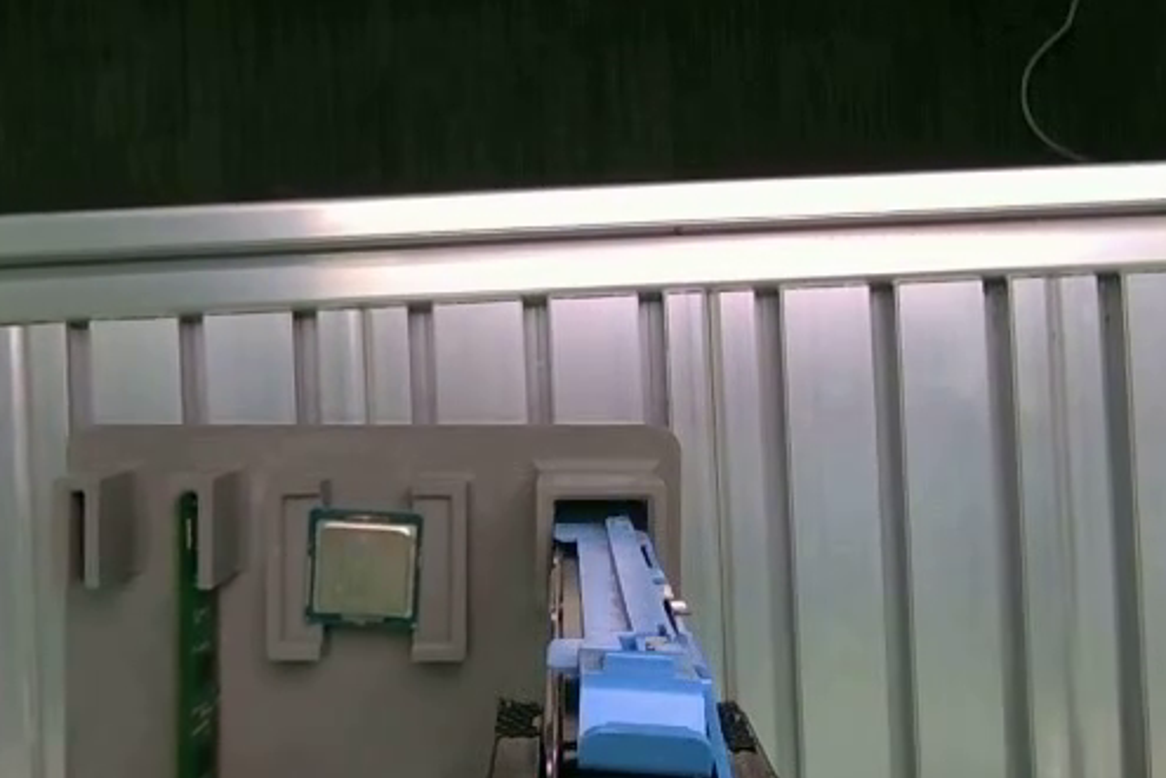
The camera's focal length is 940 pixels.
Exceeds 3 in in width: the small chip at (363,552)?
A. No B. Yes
A
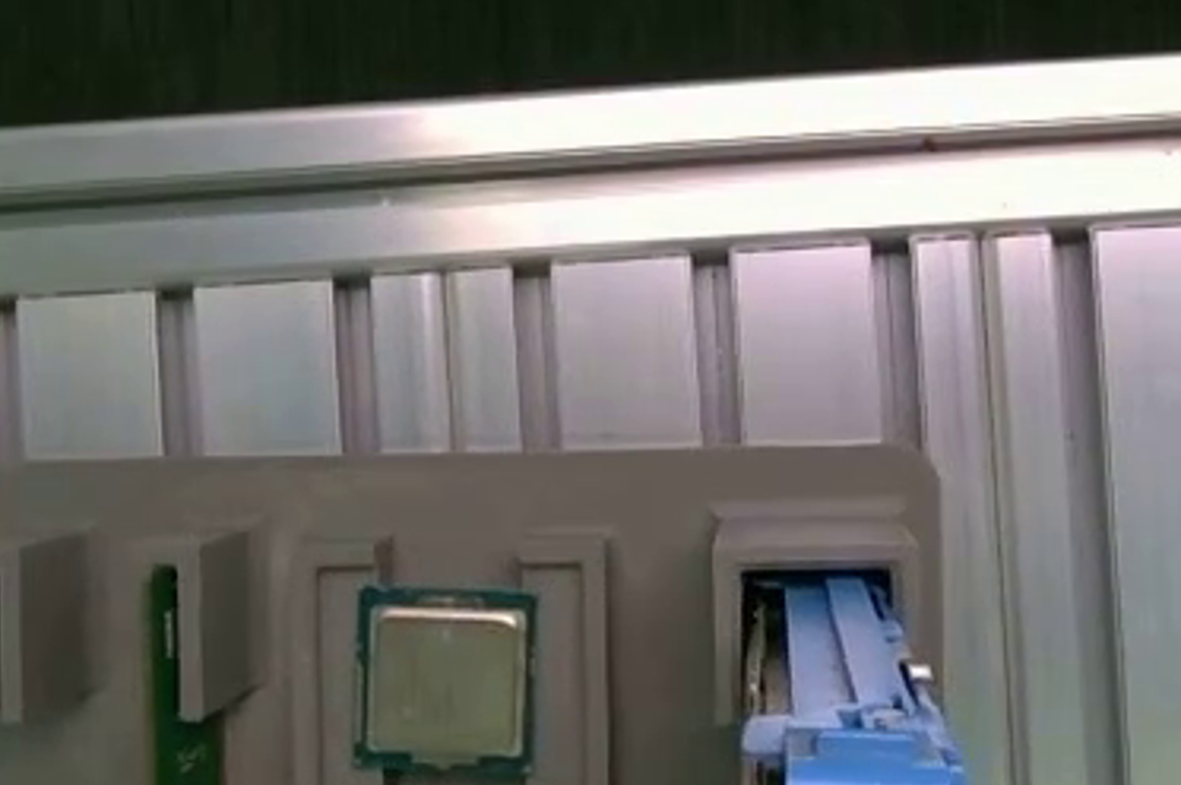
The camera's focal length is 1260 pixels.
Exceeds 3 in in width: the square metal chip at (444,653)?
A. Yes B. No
B
